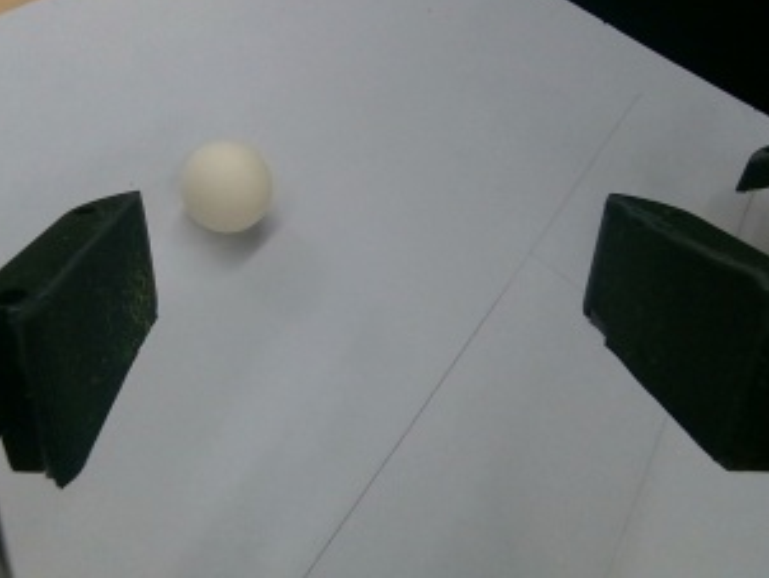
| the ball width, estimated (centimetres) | 3.7 |
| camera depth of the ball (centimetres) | 22.8 |
